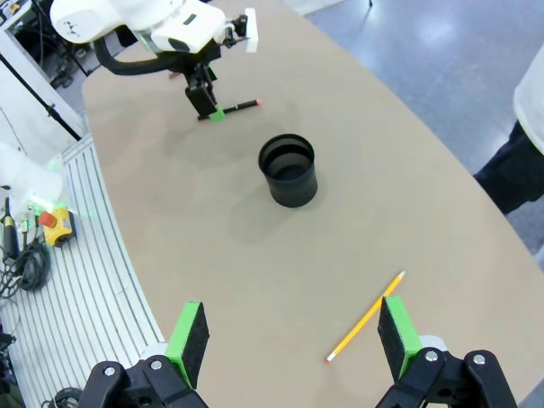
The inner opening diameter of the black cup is 75 millimeters.
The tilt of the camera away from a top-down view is 25°.
